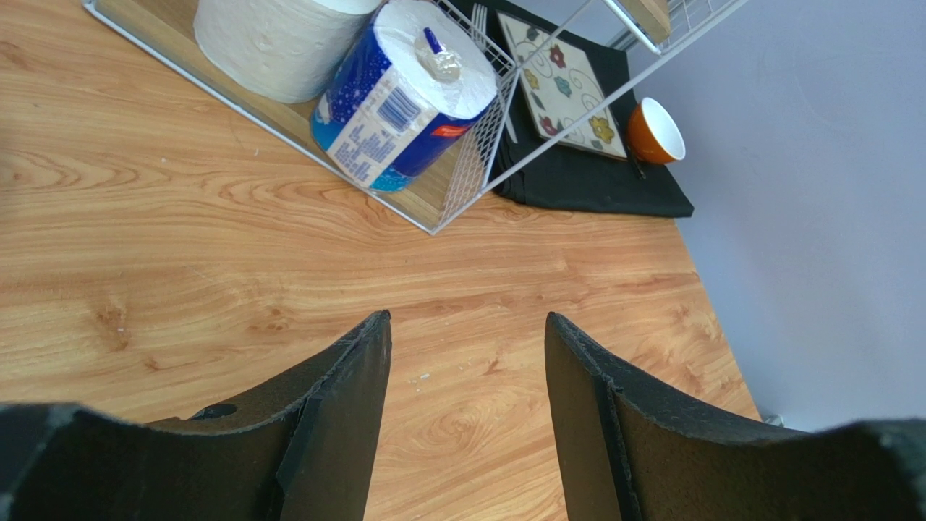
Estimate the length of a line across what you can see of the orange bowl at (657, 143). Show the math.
Actual size ≈ 10.8 cm
Edge pixels: (642, 100), (663, 164)
Apparent size = √((663 - 642)² + (164 - 100)²) = 67 px
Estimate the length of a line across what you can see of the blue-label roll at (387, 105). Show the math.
Actual size ≈ 14.6 cm
Edge pixels: (332, 161), (462, 31)
Apparent size = √((462 - 332)² + (161 - 31)²) = 184 px
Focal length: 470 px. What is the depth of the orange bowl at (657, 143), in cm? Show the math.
Depth = focal length × actual size / apparent size = 470 × 10.8 / 67 = 75.8 cm
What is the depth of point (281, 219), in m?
0.354
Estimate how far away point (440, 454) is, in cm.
36.1
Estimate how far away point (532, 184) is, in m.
0.551
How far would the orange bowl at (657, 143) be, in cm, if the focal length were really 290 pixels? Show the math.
Depth = focal length × actual size / apparent size = 290 × 10.8 / 67 = 46.7 cm
